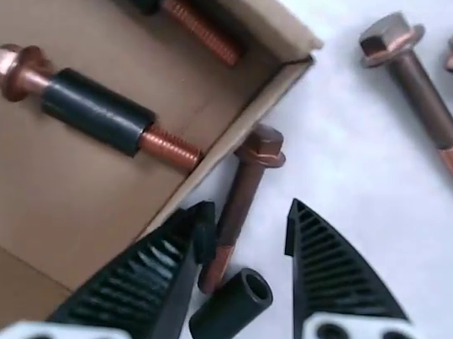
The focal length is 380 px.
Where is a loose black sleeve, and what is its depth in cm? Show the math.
Position in the image: (232, 310)
Edge pixels: (214, 292), (244, 327)
Size in the image = √((244 − 214)² + (327 − 292)²) = 46 px
Physical size ≈ 1.9 cm
Distance from the camera = focal length × physical size ÷ size in the image = 380 × 1.9 ÷ 46 = 15.7 cm
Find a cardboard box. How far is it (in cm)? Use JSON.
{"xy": [44, 193], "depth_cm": 16.7}
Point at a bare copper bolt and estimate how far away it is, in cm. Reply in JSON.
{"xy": [240, 190], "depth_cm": 14.7}
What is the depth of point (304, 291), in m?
0.091
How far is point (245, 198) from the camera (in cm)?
14.8
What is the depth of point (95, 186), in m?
0.163
